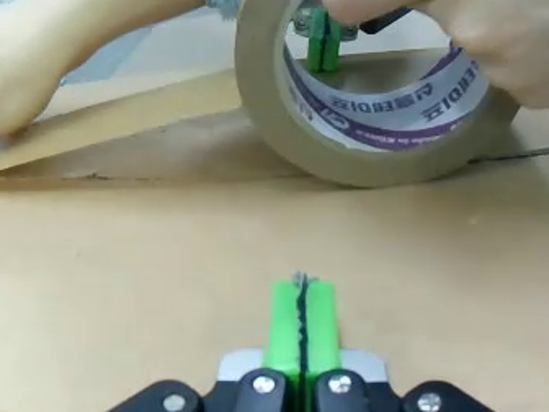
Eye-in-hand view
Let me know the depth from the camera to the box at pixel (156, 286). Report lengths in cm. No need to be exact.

19 centimetres.

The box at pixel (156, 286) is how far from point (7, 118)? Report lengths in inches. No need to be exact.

5 inches.

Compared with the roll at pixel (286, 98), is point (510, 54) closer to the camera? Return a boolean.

True

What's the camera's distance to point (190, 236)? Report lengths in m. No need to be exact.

0.21 metres.

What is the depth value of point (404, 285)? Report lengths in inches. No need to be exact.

7 inches.

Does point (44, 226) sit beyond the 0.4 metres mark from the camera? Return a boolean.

False

